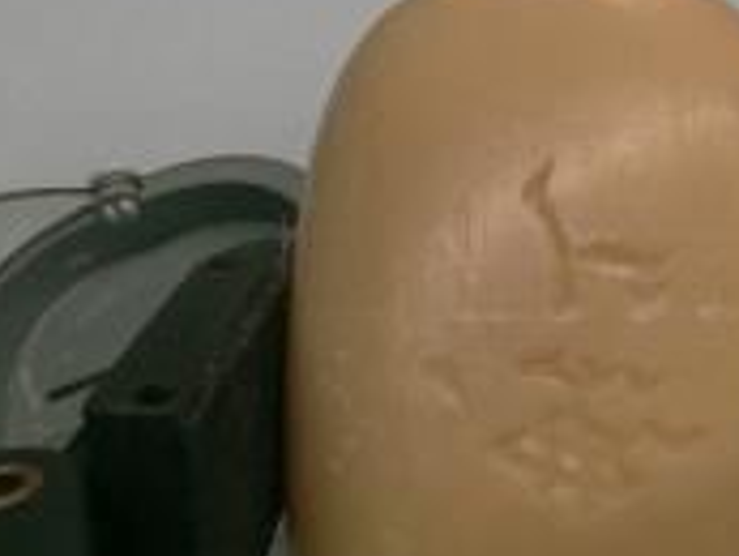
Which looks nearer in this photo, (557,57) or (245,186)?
(557,57)

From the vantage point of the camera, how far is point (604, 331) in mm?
77

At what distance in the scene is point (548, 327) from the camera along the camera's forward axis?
77 mm

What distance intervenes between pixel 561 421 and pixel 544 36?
1.47 inches

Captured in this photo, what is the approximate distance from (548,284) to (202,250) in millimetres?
115

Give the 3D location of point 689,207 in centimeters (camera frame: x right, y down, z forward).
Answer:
(2.9, -0.6, 8.0)

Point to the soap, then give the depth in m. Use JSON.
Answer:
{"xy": [578, 378], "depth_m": 0.076}

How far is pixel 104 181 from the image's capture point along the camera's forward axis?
0.177 m

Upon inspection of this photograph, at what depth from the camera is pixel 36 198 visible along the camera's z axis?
0.173m

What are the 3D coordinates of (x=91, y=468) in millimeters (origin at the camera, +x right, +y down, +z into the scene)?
(-20, 14, 70)

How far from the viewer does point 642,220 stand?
0.079 meters

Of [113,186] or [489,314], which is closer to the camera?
[489,314]

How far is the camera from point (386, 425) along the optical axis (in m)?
0.078

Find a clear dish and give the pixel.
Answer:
(23, 318)

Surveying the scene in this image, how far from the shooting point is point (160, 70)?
256mm

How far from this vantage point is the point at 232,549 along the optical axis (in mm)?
78

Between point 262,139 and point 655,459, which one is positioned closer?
point 655,459
